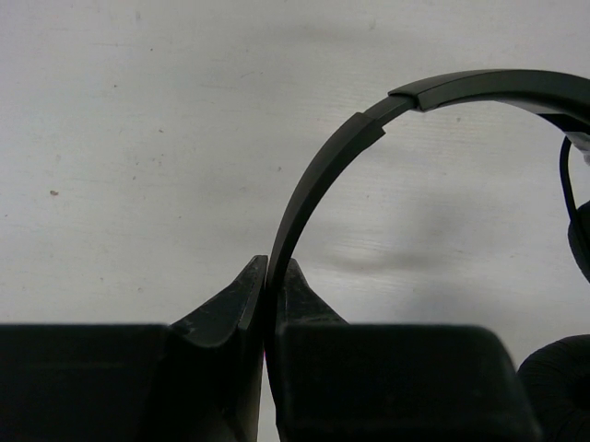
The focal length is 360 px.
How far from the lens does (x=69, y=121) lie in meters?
0.280

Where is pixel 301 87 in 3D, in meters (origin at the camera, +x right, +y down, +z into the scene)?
(0.010, -0.098, 0.260)

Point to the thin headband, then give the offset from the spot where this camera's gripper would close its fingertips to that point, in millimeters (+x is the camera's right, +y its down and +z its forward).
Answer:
(318, 175), offset (14, -30, -50)

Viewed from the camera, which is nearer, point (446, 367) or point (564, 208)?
point (446, 367)

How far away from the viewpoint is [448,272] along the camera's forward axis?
0.910 feet

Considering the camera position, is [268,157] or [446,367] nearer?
[446,367]

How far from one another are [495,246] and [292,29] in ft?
0.714

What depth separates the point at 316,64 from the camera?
256mm

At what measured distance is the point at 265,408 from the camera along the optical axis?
0.318m

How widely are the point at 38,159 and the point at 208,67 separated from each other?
15.8cm

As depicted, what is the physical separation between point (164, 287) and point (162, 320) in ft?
0.100

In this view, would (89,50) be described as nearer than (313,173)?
No

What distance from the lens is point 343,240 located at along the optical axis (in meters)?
0.280

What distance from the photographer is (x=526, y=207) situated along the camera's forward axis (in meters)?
0.263

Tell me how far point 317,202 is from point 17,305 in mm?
339

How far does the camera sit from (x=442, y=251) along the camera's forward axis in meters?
0.275

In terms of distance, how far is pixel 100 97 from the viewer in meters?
0.274

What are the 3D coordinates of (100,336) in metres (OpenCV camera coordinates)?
(-0.017, 0.010, 0.033)
